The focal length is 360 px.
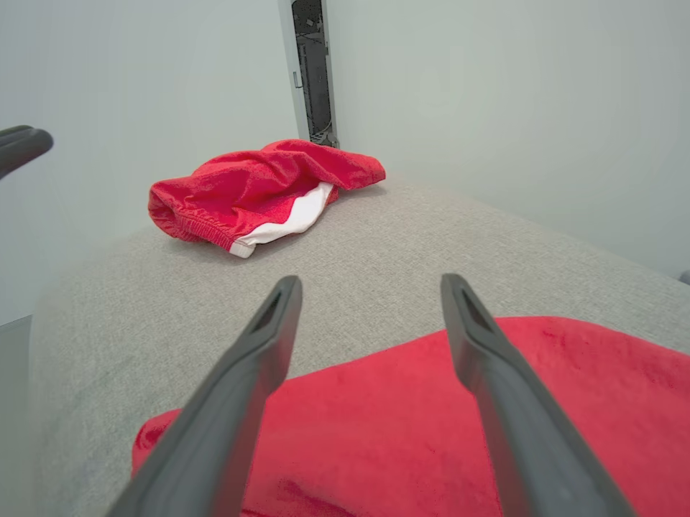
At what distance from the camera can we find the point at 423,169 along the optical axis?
88.0 centimetres

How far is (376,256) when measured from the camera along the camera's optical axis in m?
0.344

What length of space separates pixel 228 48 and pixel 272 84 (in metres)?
0.115

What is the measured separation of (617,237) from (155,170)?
2.948ft

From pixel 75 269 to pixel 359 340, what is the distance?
1.171 feet

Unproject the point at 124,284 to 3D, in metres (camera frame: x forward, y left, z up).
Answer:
(0.364, 0.222, -0.027)

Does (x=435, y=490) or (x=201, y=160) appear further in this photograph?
(x=201, y=160)

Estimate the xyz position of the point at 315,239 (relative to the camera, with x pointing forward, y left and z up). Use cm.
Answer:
(38.2, 3.1, 2.0)

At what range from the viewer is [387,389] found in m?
0.205

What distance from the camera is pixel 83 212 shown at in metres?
0.743

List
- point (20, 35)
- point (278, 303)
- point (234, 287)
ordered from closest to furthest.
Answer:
point (278, 303) → point (234, 287) → point (20, 35)

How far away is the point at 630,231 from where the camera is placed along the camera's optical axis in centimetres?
55.1

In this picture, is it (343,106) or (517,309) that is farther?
(343,106)

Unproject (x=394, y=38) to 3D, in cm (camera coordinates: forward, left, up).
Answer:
(80.1, -11.4, 50.5)

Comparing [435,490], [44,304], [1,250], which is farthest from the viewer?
[1,250]

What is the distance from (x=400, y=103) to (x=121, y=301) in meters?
0.754

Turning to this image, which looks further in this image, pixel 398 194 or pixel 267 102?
pixel 267 102

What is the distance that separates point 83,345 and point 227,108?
2.069ft

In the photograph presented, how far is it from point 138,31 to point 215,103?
0.589 ft

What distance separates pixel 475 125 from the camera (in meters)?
0.716

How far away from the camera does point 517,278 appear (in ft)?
0.987

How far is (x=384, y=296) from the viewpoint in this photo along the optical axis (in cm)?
29.5

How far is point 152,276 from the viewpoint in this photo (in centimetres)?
36.5
